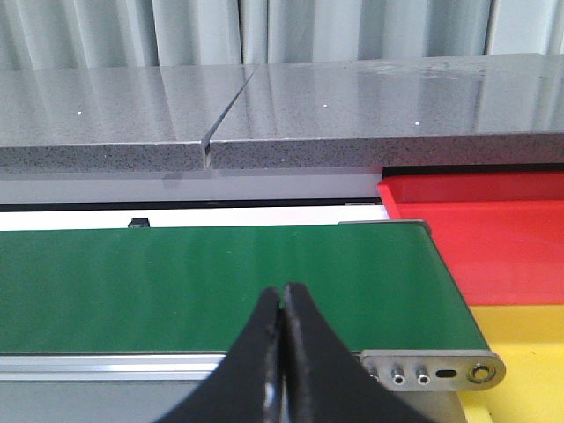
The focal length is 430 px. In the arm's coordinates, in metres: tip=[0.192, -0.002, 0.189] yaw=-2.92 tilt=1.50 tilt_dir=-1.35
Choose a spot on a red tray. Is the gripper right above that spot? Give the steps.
Red tray: pixel (493, 239)
Going straight down, the gripper lands: below the picture
Offset right in the picture ~ 0.220 m
Offset up in the picture ~ 0.325 m
Picture right, in the arm's axes = (cos(yaw), sin(yaw)) = (cos(-2.92), sin(-2.92)) = (-0.976, -0.220)
Picture up, in the arm's axes = (-sin(yaw), cos(yaw)) = (0.220, -0.976)
Move = offset right * picture right + offset up * picture up = 0.220 * (-0.976, -0.220) + 0.325 * (0.220, -0.976) = (-0.143, -0.366) m
Goal = tip + move = (0.192, -0.002) + (-0.143, -0.366) = (0.049, -0.368) m
Length of the move = sqrt((-0.143)**2 + (-0.366)**2) = 0.393 m
Lined up (within 0.02 m)? 0.393 >= 0.02, so no
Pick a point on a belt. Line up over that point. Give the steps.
Belt: pixel (212, 282)
Going straight down, the gripper lands: below the picture
Offset right in the picture ~ -0.059 m
Offset up in the picture ~ 0.172 m
Picture right, in the arm's axes = (cos(yaw), sin(yaw)) = (cos(-2.92), sin(-2.92)) = (-0.976, -0.220)
Picture up, in the arm's axes = (-sin(yaw), cos(yaw)) = (0.220, -0.976)
Move = offset right * picture right + offset up * picture up = -0.059 * (-0.976, -0.220) + 0.172 * (0.220, -0.976) = (0.095, -0.155) m
Goal = tip + move = (0.192, -0.002) + (0.095, -0.155) = (0.287, -0.157) m
Length of the move = sqrt(0.095**2 + (-0.155)**2) = 0.182 m
Already lined up (within 0.02 m)? 0.182 >= 0.02, so no
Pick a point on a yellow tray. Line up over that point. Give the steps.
Yellow tray: pixel (529, 338)
Going straight down, the gripper lands: below the picture
Offset right in the picture ~ 0.178 m
Offset up in the picture ~ 0.170 m
Picture right, in the arm's axes = (cos(yaw), sin(yaw)) = (cos(-2.92), sin(-2.92)) = (-0.976, -0.220)
Picture up, in the arm's axes = (-sin(yaw), cos(yaw)) = (0.220, -0.976)
Move = offset right * picture right + offset up * picture up = 0.178 * (-0.976, -0.220) + 0.170 * (0.220, -0.976) = (-0.136, -0.205) m
Goal = tip + move = (0.192, -0.002) + (-0.136, -0.205) = (0.056, -0.207) m
Length of the move = sqrt((-0.136)**2 + (-0.205)**2) = 0.246 m
Already lined up (within 0.02 m)? 0.246 >= 0.02, so no
